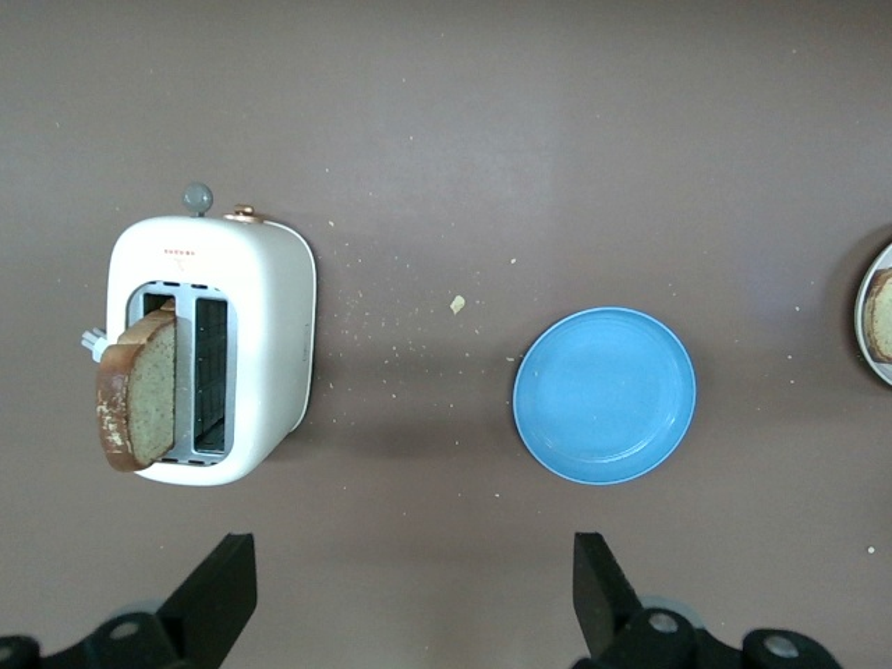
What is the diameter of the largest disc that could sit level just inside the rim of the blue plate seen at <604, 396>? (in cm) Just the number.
18.5
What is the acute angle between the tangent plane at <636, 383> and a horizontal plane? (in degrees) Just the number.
3
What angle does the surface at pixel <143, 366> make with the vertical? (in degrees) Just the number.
4
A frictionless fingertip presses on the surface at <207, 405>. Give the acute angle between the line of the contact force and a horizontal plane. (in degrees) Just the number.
3
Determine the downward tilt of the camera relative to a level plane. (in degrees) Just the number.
81
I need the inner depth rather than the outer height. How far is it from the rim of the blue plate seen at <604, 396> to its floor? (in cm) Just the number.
1.7
